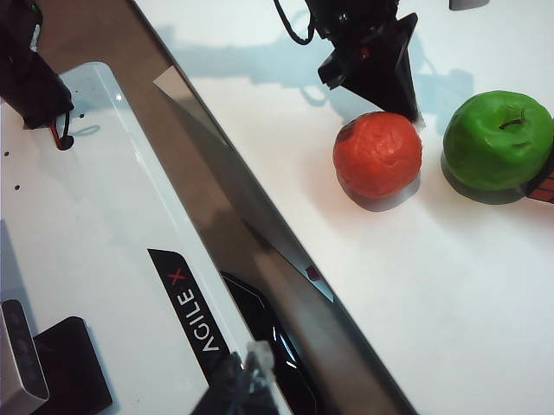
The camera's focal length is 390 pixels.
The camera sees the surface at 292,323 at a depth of 109.5cm.
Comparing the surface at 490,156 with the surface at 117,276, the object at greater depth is the surface at 117,276.
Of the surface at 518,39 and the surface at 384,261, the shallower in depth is the surface at 384,261.
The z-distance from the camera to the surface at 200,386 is 32.2cm.
